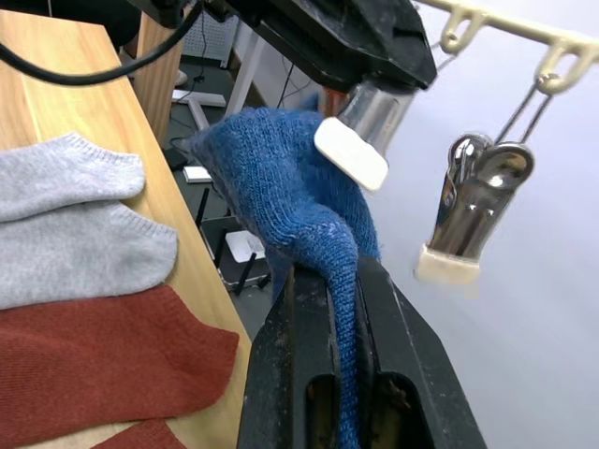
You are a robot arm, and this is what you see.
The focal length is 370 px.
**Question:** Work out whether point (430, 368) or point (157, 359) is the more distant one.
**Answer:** Point (157, 359) lies farther out.

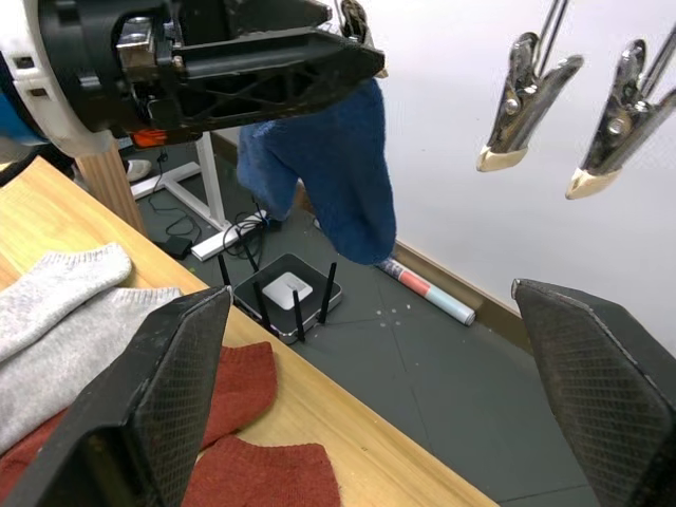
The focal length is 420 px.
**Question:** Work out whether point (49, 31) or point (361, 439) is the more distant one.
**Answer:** Point (361, 439) lies farther out.

